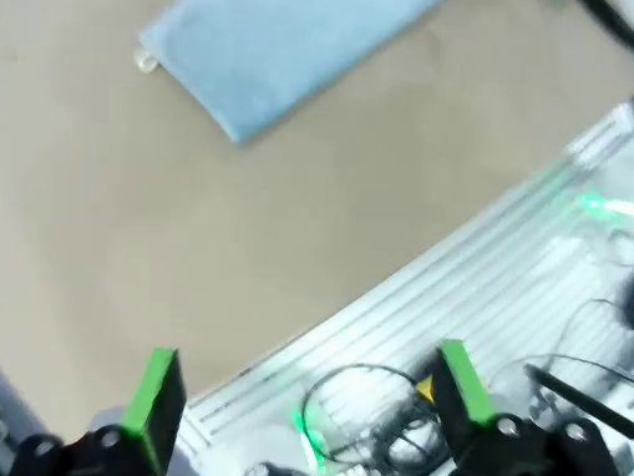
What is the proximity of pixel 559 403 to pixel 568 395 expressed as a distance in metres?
0.25

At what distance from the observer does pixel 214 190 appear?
0.51m

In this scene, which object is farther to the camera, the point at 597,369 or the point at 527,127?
the point at 597,369

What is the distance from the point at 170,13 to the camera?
46.9cm

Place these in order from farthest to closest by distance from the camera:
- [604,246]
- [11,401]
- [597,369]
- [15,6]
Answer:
[11,401] > [597,369] > [604,246] > [15,6]

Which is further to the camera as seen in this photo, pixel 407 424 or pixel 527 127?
pixel 407 424

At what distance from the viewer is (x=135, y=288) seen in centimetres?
50.7

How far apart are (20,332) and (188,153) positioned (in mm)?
322

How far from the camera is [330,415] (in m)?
0.72

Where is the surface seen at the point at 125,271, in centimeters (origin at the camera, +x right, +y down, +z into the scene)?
(-22.7, 4.0, 50.3)

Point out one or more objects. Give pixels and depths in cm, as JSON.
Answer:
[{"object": "blue towel", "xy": [298, 25], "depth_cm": 49.5}]

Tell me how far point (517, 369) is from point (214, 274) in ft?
1.95

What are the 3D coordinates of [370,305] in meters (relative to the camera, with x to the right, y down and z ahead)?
(0.084, 0.107, 0.701)

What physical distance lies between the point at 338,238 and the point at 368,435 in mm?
396

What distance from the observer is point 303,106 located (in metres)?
0.51

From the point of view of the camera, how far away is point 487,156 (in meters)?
0.56

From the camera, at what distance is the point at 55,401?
0.51 m

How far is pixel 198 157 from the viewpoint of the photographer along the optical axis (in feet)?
1.64
